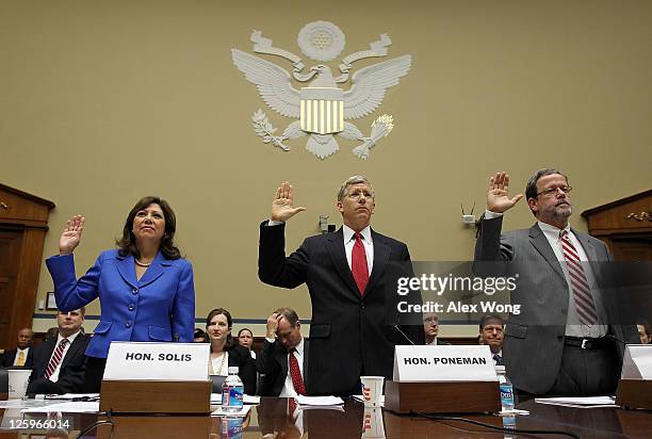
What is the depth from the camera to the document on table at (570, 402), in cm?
174.0
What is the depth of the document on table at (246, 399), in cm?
179.3
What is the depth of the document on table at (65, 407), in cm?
148.1
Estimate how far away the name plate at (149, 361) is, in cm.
146.8
